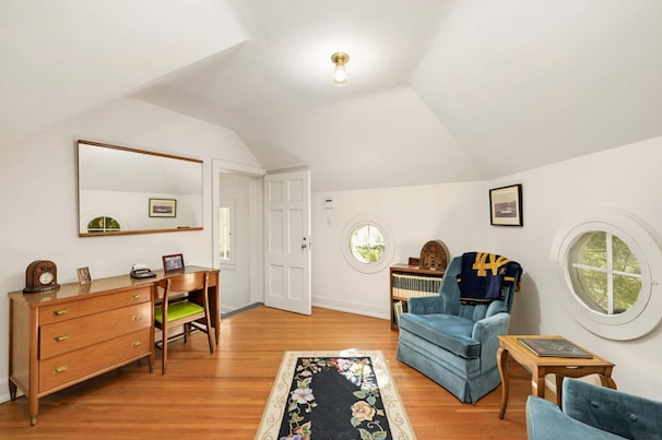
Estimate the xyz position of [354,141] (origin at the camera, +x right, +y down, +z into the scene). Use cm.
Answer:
(27, -90, 316)

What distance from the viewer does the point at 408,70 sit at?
84.3 inches

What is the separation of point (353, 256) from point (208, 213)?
1.99 m

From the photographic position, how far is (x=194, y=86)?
2452mm

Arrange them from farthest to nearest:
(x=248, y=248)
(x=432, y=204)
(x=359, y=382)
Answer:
(x=248, y=248) > (x=432, y=204) > (x=359, y=382)

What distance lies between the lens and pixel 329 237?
4.14 m

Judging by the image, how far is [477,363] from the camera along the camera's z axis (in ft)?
6.38

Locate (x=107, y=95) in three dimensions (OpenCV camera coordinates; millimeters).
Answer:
(-1376, -768, 1703)

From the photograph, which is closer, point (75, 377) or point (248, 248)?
point (75, 377)

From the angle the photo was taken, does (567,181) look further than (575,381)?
Yes

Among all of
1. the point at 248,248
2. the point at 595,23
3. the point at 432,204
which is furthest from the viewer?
the point at 248,248

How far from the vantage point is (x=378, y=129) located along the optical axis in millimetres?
2908

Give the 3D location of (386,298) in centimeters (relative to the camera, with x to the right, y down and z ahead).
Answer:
(73, 104, 367)

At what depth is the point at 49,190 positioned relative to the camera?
218 centimetres

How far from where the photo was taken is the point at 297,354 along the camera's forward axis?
8.66ft

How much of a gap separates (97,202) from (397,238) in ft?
10.4

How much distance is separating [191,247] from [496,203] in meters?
3.35

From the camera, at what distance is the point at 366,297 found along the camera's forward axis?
382 centimetres

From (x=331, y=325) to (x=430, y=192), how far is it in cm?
204

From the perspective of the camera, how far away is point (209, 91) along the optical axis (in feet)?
8.33

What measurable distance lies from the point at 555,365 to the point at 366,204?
266 centimetres

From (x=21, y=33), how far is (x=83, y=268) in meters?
1.76

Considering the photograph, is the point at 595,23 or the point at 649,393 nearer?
the point at 595,23
